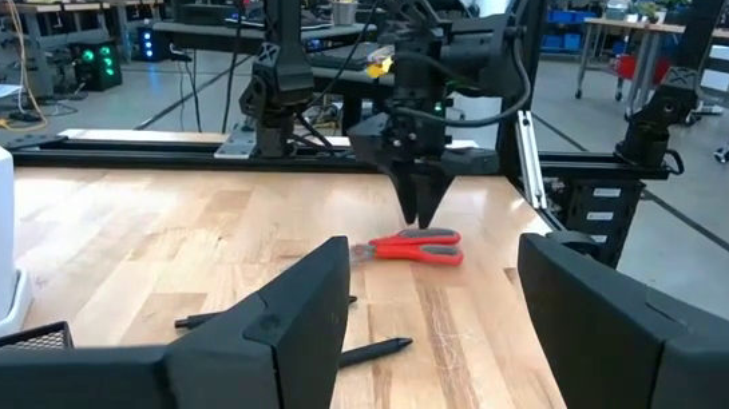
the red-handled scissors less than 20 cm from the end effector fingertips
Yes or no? No.
